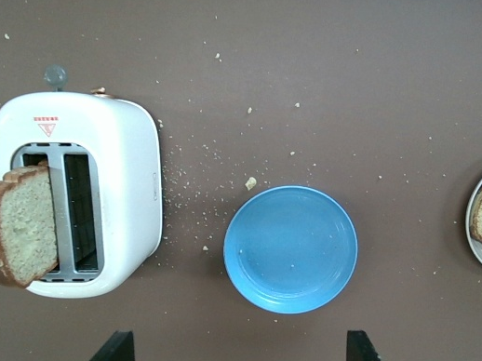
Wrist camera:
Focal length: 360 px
(1) So to get the slice to the blue plate near (291, 248), are we moving it closer to the camera or farther from the camera?
Solution: farther
(2) Does the distance from the fingertips to the toaster, in a straight line, come to more than 0.15 meters?
Solution: yes
(3) In the photo, is the toaster right or left of the slice?
Solution: right
(4) I need the image direction: is the toaster up or down from the slice in this shot?
Solution: up
(5) Locate the slice first; is the blue plate near (291, 248) on its left or right side in the image?
Solution: right
(6) Which vertical direction in the frame gets the blue plate near (291, 248) over to the toaster?
Solution: up
